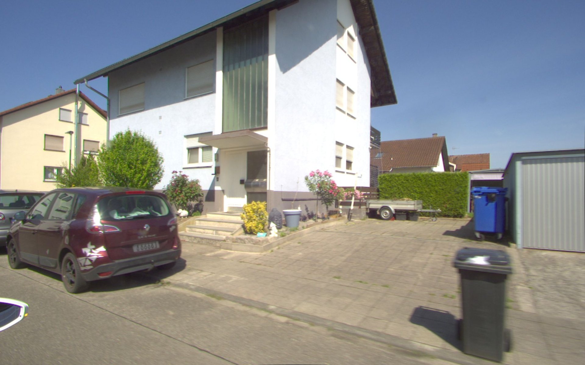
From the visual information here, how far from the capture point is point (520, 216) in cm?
653

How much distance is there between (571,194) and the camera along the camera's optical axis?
6.15 metres

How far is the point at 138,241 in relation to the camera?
485 cm

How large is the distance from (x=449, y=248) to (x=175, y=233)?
234 inches

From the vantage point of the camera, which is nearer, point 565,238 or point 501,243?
point 565,238

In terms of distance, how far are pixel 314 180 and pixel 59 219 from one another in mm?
7010

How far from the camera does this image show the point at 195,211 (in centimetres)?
1224

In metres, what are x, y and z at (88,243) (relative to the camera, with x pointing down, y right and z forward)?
(0.79, -3.02, 4.42)

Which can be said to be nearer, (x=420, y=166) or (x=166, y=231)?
(x=166, y=231)

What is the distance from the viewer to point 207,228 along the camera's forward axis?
9.22m

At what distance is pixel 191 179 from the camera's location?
1241cm

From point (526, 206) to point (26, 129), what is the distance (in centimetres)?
3439

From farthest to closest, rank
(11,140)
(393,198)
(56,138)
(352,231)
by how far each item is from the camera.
(56,138) > (11,140) > (393,198) > (352,231)

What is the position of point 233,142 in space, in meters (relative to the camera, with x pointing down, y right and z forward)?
(-1.45, -1.96, 9.86)

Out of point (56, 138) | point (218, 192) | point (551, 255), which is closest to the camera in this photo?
point (551, 255)

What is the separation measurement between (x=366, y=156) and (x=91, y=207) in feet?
46.9

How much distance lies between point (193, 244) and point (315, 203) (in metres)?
5.07

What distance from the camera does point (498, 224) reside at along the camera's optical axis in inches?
280

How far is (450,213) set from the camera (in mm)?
12709

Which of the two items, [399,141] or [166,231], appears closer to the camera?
[166,231]

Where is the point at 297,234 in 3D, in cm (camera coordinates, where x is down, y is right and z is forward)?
(127, 12, 844)

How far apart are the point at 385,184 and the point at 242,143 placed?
7.52m

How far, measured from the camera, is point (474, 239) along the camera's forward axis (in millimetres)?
7771
